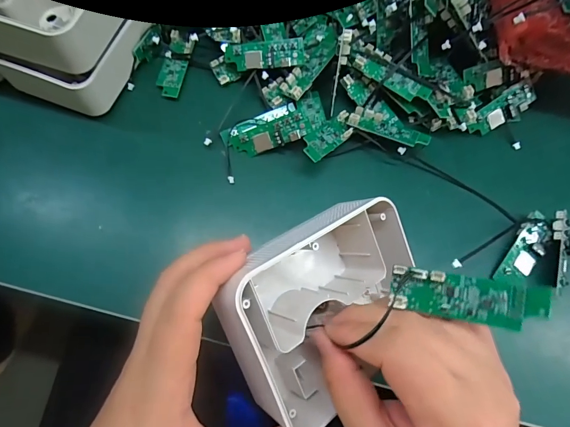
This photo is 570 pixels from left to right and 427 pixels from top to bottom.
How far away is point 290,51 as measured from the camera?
0.315 meters

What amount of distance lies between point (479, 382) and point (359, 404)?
0.190ft

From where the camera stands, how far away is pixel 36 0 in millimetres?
287

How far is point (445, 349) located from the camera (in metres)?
0.172

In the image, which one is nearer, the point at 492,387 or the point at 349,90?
the point at 492,387

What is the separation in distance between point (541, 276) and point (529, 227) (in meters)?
0.042

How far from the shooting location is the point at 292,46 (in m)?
0.315

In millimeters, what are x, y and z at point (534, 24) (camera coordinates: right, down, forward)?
(193, -147, 283)

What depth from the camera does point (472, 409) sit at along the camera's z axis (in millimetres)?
152

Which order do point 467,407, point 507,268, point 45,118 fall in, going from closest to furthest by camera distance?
point 467,407 → point 507,268 → point 45,118

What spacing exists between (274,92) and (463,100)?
168mm

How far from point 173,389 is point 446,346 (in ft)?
0.431

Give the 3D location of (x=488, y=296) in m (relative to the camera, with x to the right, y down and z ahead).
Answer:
(0.099, 0.040, 0.177)

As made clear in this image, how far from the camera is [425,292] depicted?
18.8 centimetres

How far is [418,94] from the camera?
0.313 meters

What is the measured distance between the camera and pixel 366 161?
331mm

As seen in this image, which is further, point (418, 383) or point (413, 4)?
point (413, 4)

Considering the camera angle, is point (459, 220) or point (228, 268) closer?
point (228, 268)

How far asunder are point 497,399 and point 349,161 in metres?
0.218

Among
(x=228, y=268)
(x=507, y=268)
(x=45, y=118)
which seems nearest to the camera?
(x=228, y=268)

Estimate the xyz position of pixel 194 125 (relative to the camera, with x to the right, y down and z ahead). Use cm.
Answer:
(-8.3, -8.1, 32.6)

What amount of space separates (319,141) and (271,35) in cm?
11.0

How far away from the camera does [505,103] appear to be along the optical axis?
1.069ft
